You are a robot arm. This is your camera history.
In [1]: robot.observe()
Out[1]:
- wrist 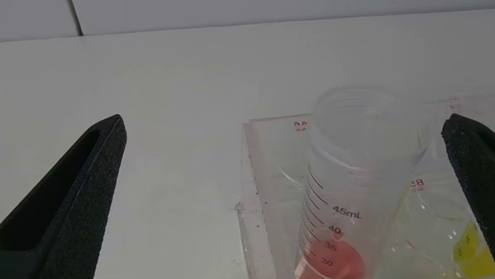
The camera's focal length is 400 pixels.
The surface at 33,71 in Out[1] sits 11.5 inches from the camera.
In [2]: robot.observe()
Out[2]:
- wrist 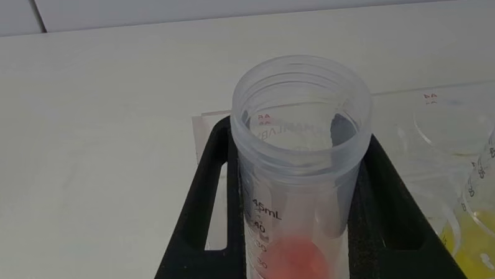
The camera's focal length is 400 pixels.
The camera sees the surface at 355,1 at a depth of 12.7 inches.
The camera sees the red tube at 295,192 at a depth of 3.7 inches.
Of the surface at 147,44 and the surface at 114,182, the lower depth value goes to the surface at 114,182.
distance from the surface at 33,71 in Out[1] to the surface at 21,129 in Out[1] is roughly 2.2 inches
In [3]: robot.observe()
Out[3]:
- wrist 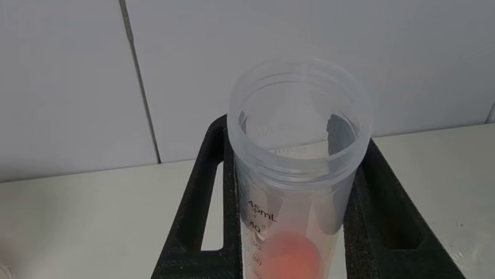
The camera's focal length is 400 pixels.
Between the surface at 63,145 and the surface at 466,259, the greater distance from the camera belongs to the surface at 63,145.
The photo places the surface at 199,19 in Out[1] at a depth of 12.9 inches.
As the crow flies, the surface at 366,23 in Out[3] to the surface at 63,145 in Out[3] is 12.7 inches.
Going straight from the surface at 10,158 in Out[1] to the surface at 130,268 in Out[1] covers 4.3 inches.
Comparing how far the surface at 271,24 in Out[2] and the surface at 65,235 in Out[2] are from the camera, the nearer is the surface at 65,235 in Out[2].
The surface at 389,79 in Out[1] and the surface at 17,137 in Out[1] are 10.3 inches apart.
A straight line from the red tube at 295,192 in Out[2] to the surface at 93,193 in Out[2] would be 6.2 inches long.
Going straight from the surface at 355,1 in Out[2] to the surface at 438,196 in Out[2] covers 7.0 inches.
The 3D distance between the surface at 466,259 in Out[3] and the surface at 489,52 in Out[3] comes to 8.4 inches.
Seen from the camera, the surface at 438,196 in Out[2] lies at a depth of 8.7 inches.
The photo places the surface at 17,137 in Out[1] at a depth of 10.0 inches.
